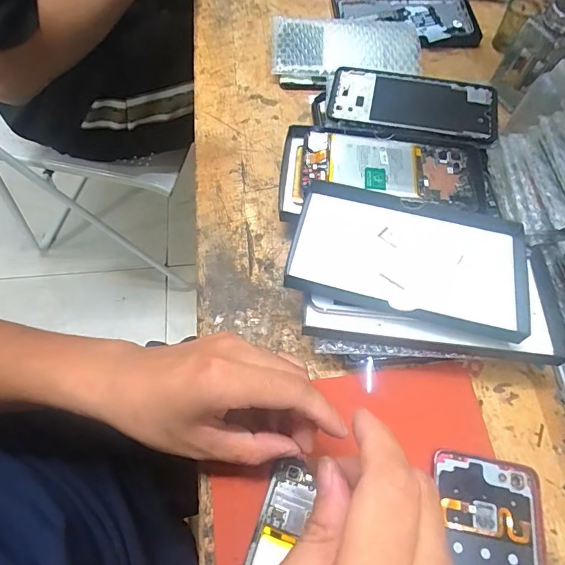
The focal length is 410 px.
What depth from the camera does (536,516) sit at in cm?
27.9

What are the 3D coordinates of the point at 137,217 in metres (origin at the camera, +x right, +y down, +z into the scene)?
(-0.407, -0.182, 1.157)

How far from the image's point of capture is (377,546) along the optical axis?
0.14 m

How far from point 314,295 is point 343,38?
31.2 centimetres

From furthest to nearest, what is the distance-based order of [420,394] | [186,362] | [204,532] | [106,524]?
[106,524] → [420,394] → [204,532] → [186,362]

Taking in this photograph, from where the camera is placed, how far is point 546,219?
0.32 metres

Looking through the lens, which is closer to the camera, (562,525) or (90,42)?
(562,525)

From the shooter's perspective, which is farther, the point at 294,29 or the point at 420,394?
the point at 294,29

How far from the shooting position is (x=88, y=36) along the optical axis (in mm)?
450

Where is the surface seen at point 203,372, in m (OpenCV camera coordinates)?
(-0.045, 0.051, 0.231)

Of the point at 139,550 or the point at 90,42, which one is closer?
the point at 139,550

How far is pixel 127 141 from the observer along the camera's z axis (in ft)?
2.28

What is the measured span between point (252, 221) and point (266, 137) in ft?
0.34

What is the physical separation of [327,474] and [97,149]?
2.334 ft

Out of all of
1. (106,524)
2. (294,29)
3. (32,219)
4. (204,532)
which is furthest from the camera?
(32,219)

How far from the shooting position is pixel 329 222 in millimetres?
343

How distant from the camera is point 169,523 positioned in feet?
1.33

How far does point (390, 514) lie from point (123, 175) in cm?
74.8

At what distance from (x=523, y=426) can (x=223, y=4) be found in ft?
1.78

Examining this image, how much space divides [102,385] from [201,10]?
459 millimetres

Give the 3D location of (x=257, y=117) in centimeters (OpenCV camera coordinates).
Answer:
(-2.6, -17.2, 43.0)

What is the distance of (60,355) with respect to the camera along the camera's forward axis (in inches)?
10.56

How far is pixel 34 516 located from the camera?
31.5 cm
